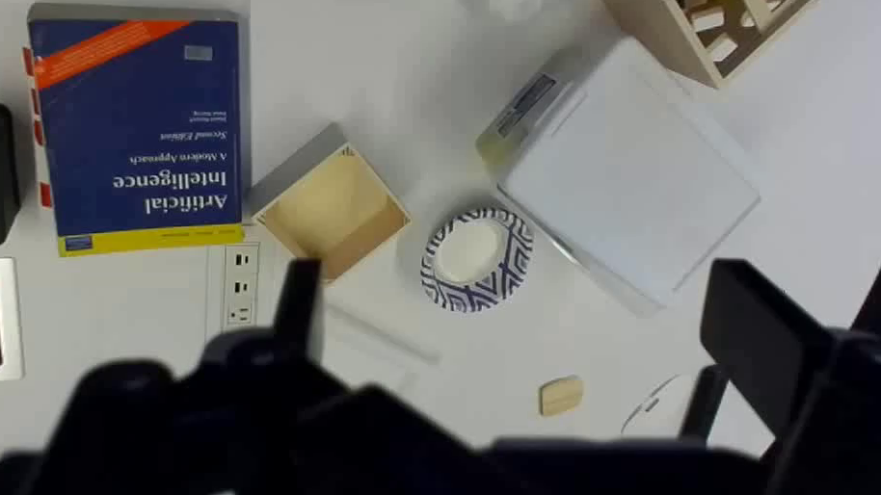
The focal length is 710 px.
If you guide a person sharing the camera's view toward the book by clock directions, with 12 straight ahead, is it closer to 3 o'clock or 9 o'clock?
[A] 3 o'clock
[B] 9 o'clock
[B] 9 o'clock
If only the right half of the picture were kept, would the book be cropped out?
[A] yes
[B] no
[A] yes
